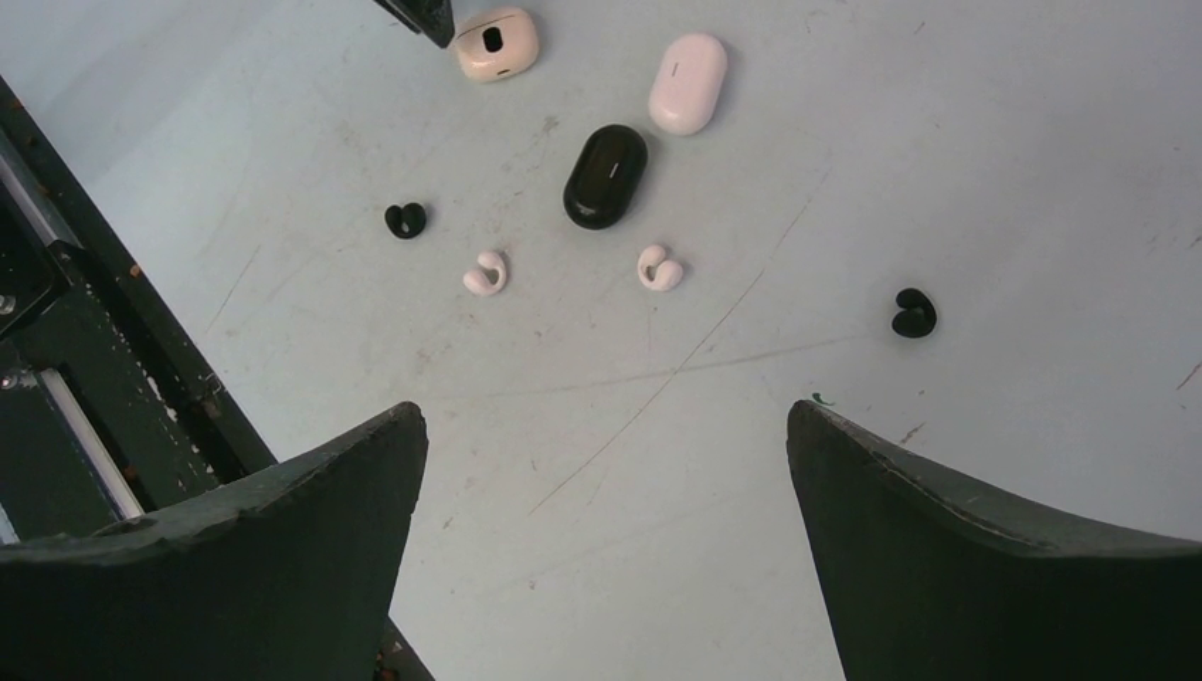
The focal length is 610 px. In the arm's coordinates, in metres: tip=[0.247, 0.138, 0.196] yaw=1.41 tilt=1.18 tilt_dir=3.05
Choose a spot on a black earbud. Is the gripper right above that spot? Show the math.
Black earbud: pixel (407, 219)
Spot straight below the gripper: (661, 473)
Offset right in the image ≈ -0.154 m
Offset up in the image ≈ 0.157 m
Image right, in the arm's axes = (cos(yaw), sin(yaw)) = (cos(1.41), sin(1.41)) = (0.160, 0.987)
Image up, in the arm's axes = (-sin(yaw), cos(yaw)) = (-0.987, 0.160)
Move = offset right × image right + offset up × image up = -0.154 × (0.160, 0.987) + 0.157 × (-0.987, 0.160) = (-0.180, -0.127) m
Goal = tip + move = (0.247, 0.138) + (-0.180, -0.127) = (0.067, 0.011) m
Length of the move = √((-0.180)² + (-0.127)²) = 0.220 m
Lined up (within 0.02 m)? 0.220 ≥ 0.02, so no
